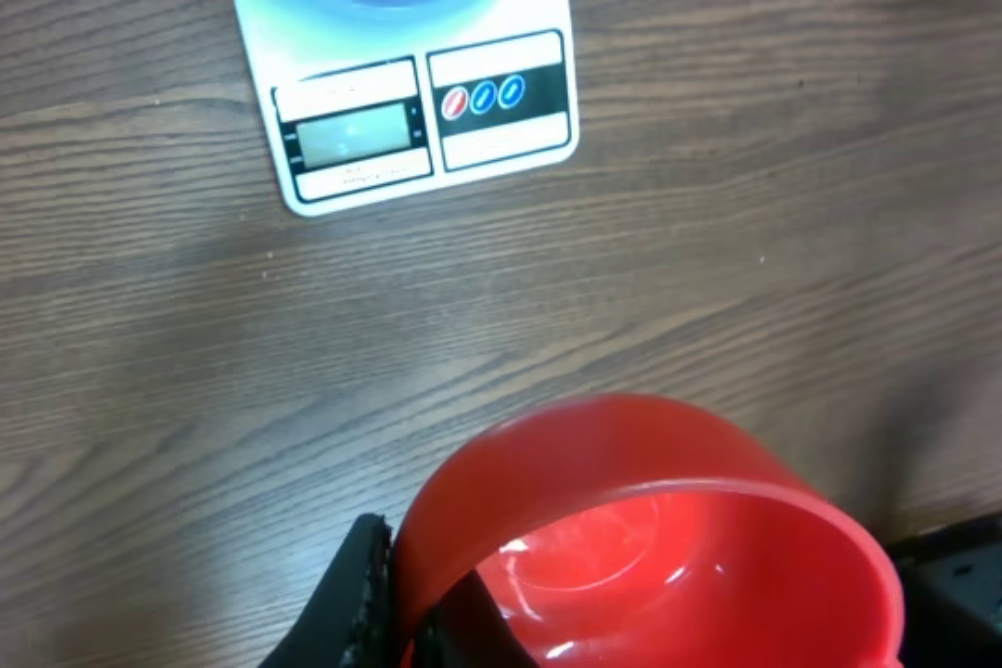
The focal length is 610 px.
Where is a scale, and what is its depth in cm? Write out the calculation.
Pixel: (418, 89)
Edge pixels: (262, 109), (573, 85)
Apparent size = √((573 - 262)² + (109 - 85)²) = 312 px
Actual size ≈ 15.0 cm
Depth = focal length × actual size / apparent size = 610 × 15.0 / 312 = 29.3 cm
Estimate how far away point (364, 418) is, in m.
0.34
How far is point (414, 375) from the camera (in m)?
0.34
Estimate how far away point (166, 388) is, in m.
0.31
